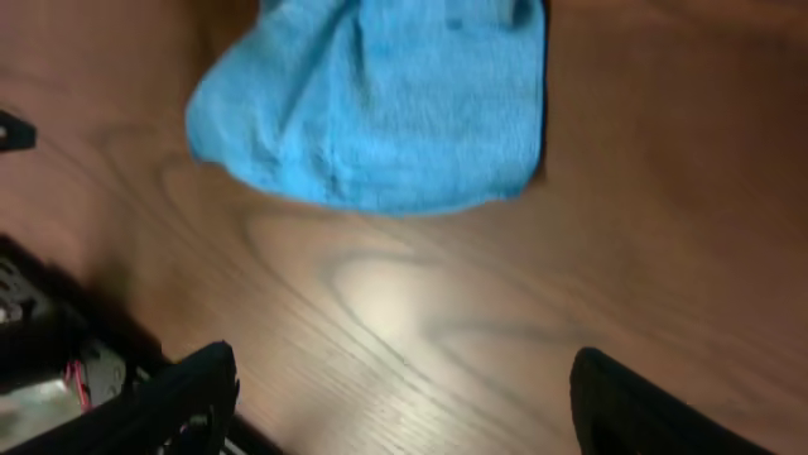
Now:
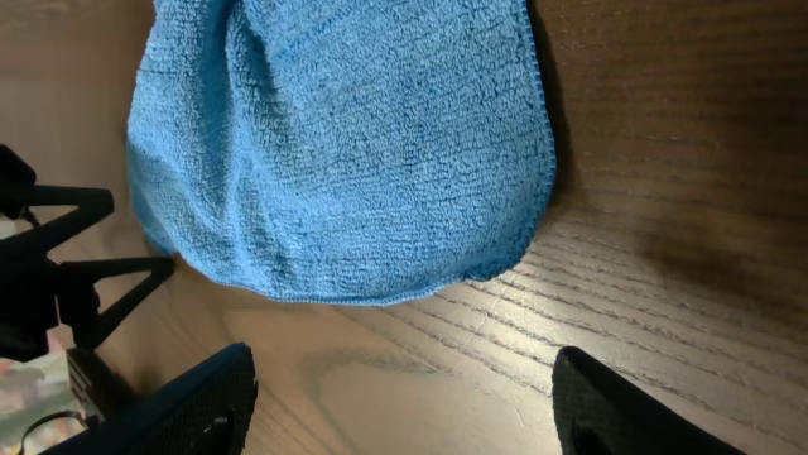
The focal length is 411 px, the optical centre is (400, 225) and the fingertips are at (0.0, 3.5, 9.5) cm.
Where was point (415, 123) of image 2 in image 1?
[465, 118]
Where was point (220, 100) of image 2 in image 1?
[316, 59]
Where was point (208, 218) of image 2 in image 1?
[269, 138]
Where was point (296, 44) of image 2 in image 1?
[391, 46]
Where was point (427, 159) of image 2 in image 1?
[468, 139]
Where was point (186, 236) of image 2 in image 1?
[247, 148]
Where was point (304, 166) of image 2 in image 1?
[379, 122]
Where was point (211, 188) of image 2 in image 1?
[281, 119]
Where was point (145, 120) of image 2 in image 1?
[255, 53]
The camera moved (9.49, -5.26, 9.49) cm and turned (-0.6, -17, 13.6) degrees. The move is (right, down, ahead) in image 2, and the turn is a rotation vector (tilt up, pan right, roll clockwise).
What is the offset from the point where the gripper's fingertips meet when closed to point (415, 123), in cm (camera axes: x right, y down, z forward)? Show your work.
Same point in image 1: (465, 118)
Lens distortion: small
Corrected for the turn = (465, 118) rotated by (0.6, 17, -13.6) degrees = (568, 75)
Parallax in x = 568 − 415 = 153 px
Pixels from centre = 568 − 400 = 168 px
Depth = (focal length × move right − pixels from centre × move ahead) / parallax = (411 × 9.49 − 168 × 9.49) / 153 = (3900.39 − 1594.32) / 153 = 2306.07 / 153 = 15.1 cm
Right of the camera = (x − centre x) × depth / focal length = (415 − 400) × 15.1 / 411 = 0.6 cm
Down from the camera = (y − centre y) × depth / focal length = (123 − 225) × 15.1 / 411 = -3.7 cm
From the fingertips = (right, down, depth) − fingertips = (0.6, -3.7, 15.1) − (0.0, 3.5, 9.5) = (0.6, -7.2, 5.6) cm
Would closing now pinch that exact spot? no
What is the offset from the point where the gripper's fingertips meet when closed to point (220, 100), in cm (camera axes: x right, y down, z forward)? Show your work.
Same point in image 1: (316, 59)
Lens distortion: small
Corrected for the turn = (316, 59) rotated by (0.6, 17, -13.6) degrees = (402, 69)
Parallax in x = 402 − 220 = 182 px
Pixels from centre = 402 − 400 = 2 px
Depth = (focal length × move right − pixels from centre × move ahead) / parallax = (411 × 9.49 − 2 × 9.49) / 182 = (3900.39 − 18.98) / 182 = 3881.41 / 182 = 21.3 cm
Right of the camera = (x − centre x) × depth / focal length = (220 − 400) × 21.3 / 411 = -9.3 cm
Down from the camera = (y − centre y) × depth / focal length = (100 − 225) × 21.3 / 411 = -6.5 cm
From the fingertips = (right, down, depth) − fingertips = (-9.3, -6.5, 21.3) − (0.0, 3.5, 9.5) = (-9.3, -10.0, 11.8) cm
Would closing now pinch that exact spot? no
